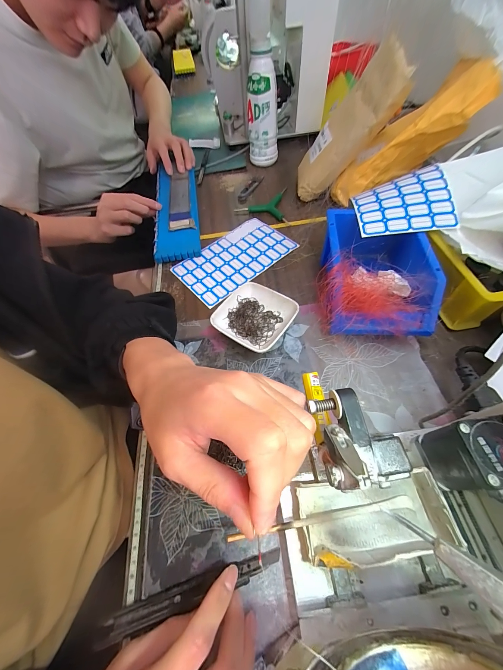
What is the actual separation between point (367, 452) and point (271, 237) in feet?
1.310

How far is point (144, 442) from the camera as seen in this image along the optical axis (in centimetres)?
28.7

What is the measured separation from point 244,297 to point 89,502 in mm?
338

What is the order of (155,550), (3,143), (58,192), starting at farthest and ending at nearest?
1. (58,192)
2. (3,143)
3. (155,550)

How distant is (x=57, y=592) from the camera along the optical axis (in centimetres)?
26.5

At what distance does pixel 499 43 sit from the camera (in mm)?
323

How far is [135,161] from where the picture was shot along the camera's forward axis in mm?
708

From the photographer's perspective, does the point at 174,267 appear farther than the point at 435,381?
Yes

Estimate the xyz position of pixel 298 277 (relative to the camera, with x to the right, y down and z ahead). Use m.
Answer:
(0.078, -0.096, 0.413)

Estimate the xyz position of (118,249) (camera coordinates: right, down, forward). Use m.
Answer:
(-0.416, -0.267, 0.784)

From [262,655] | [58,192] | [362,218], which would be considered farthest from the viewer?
[58,192]

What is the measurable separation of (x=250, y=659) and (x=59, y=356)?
31.0cm

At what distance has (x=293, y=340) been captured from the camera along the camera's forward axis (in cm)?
34.2

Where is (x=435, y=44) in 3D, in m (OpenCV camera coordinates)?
(0.285, -0.449, 0.388)

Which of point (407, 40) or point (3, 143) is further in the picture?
point (3, 143)

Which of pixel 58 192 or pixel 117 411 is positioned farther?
pixel 58 192

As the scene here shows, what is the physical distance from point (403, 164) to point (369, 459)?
0.511 meters

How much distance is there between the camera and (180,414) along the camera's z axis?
0.441 feet

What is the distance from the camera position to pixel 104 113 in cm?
60.2

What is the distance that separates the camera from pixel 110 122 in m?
0.622

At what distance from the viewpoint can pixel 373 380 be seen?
309 mm

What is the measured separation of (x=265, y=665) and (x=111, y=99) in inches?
39.73

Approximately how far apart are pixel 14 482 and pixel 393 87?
0.661 meters
